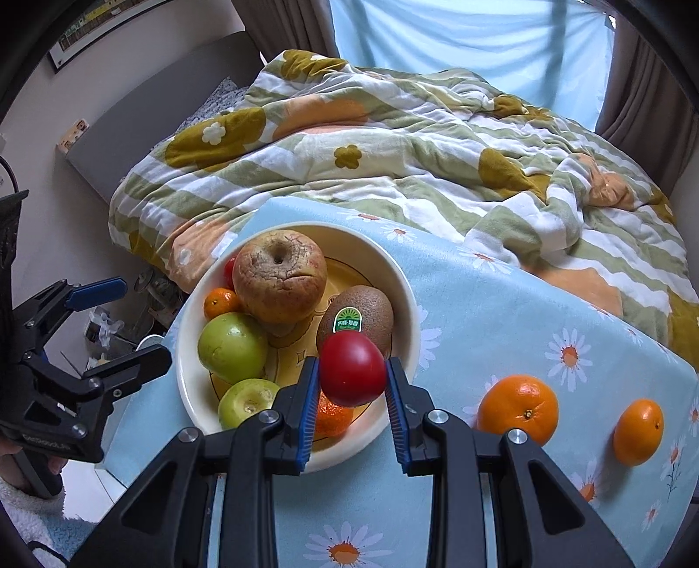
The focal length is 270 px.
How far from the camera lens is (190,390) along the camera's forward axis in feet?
0.594

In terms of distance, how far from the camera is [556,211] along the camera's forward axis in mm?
352

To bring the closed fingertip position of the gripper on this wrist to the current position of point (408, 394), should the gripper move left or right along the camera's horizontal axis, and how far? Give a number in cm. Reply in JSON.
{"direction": "right", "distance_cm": 2.0}

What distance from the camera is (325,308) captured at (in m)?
0.219

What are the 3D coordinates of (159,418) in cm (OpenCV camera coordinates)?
(-19.4, 12.3, 20.3)

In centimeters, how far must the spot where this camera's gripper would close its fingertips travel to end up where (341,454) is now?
5.9

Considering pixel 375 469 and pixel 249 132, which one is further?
pixel 249 132

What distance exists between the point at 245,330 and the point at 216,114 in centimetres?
109.8

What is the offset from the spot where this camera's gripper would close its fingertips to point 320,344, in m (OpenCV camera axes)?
(-0.021, -0.006, 0.048)

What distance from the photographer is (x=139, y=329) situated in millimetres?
1010

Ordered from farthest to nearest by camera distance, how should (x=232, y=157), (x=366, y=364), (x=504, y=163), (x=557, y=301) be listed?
(x=232, y=157), (x=504, y=163), (x=557, y=301), (x=366, y=364)

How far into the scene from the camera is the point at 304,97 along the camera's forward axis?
591mm

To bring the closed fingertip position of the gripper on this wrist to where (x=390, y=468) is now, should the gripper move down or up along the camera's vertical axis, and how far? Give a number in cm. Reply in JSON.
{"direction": "down", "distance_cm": 8.4}

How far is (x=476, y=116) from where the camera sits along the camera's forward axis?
64.3cm

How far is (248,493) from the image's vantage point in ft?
0.155

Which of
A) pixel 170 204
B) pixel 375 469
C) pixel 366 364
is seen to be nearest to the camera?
pixel 366 364

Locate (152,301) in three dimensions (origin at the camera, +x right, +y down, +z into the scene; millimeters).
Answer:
(-913, 13, 996)

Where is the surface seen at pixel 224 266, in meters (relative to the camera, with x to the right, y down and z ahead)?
(-0.115, -0.030, 0.228)

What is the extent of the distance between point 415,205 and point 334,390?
0.425m

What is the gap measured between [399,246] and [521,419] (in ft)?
0.581

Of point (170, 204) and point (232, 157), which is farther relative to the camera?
point (232, 157)

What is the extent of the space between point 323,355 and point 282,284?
0.071 m

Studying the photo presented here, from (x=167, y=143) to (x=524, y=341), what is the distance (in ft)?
3.161

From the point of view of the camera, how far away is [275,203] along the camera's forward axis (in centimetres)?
30.3

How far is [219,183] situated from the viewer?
603 mm

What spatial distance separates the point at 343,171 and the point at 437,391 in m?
0.532

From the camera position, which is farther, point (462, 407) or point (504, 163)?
point (504, 163)
